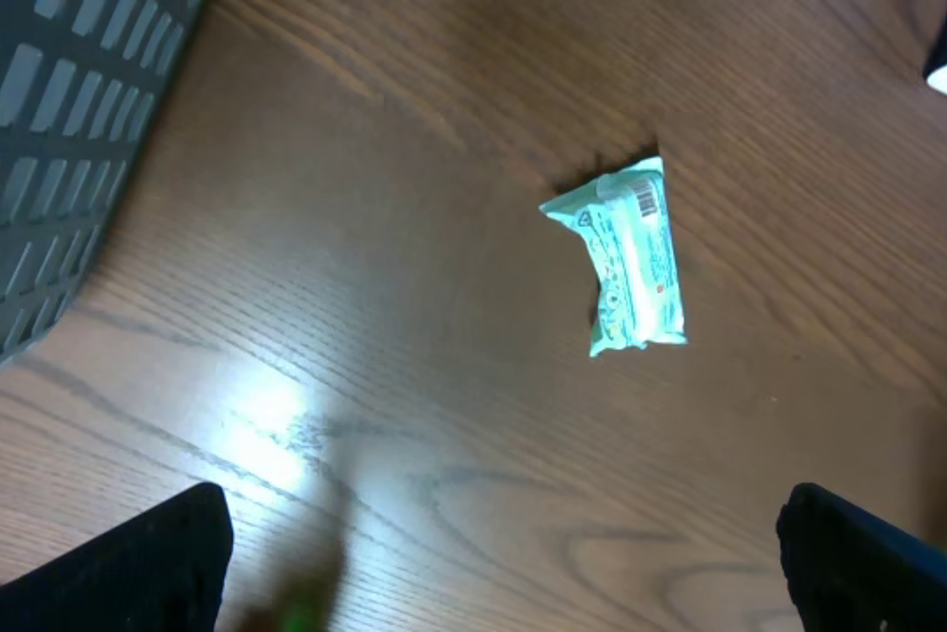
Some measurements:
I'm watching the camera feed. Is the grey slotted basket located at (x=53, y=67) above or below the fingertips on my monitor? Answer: Above
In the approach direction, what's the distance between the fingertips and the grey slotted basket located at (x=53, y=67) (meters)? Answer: ~0.137 m
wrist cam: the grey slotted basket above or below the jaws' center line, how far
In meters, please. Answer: Up 0.064 m
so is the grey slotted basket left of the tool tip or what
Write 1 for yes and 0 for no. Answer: 1
